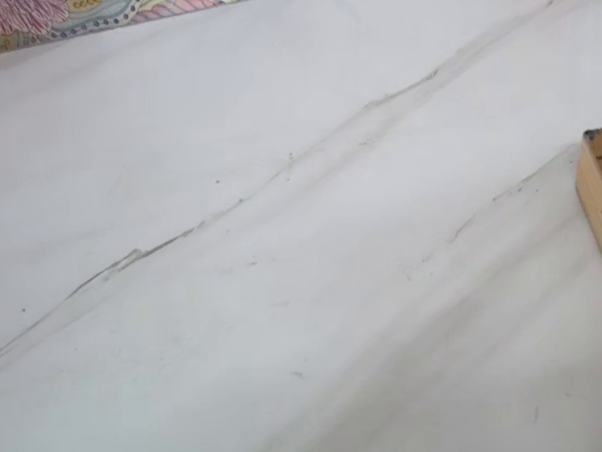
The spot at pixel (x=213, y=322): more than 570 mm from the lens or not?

no

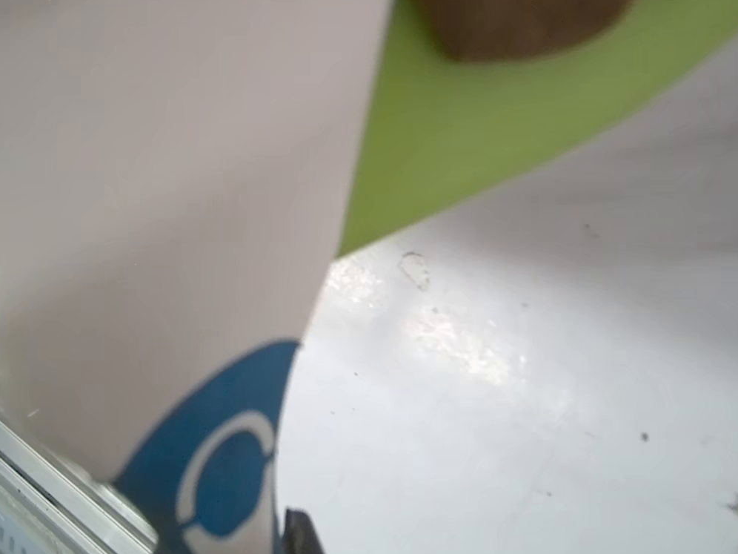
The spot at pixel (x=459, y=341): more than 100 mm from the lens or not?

yes

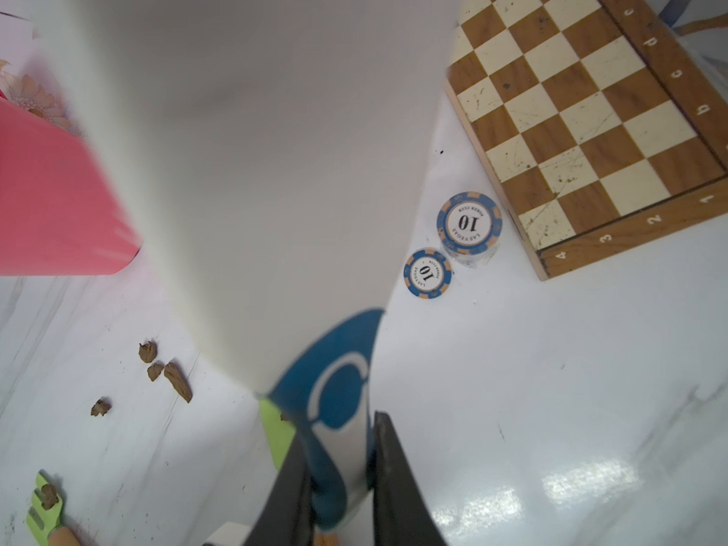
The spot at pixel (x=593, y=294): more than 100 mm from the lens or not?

yes

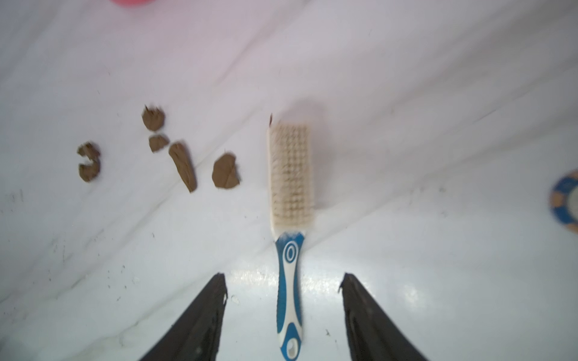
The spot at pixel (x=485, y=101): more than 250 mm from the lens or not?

no

